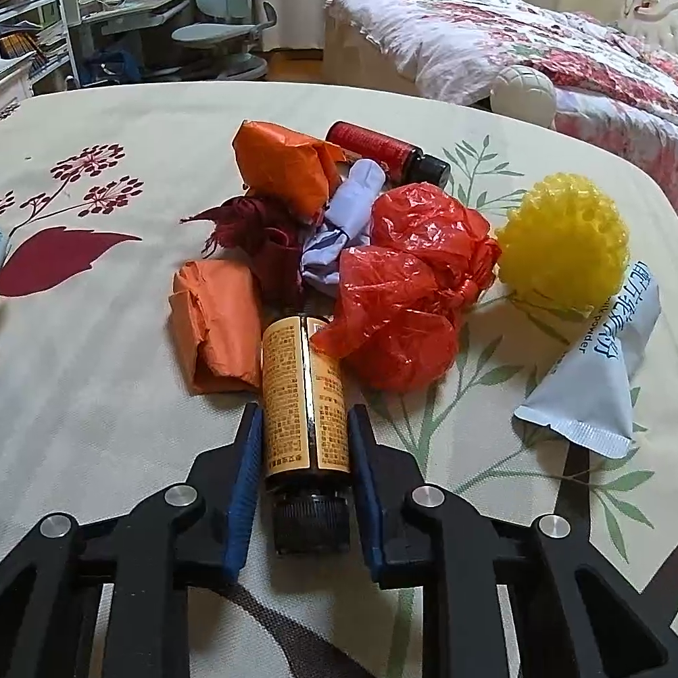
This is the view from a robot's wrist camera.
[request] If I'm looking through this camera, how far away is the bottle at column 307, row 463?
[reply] The camera is 9.6 centimeters from the bottle at column 307, row 463.
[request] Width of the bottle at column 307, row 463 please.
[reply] Around 2.1 centimeters across.
